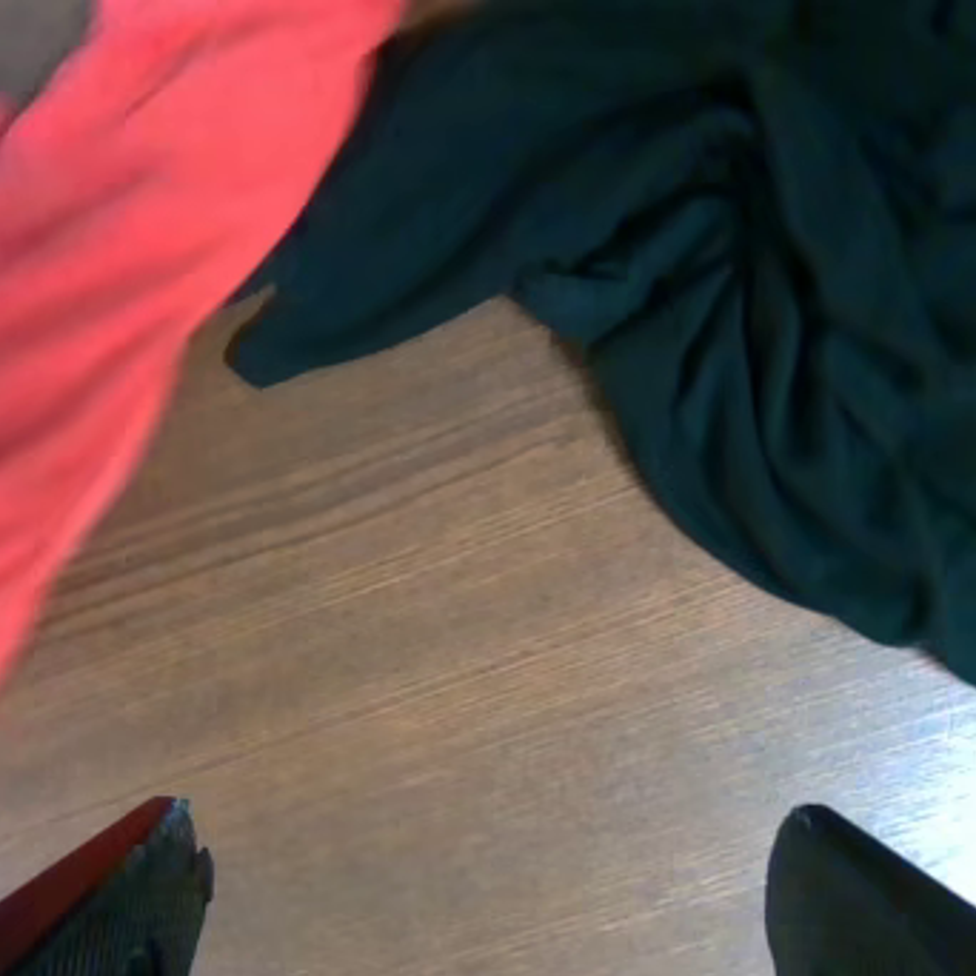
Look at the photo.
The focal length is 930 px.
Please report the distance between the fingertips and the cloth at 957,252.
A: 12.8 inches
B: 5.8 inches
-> A
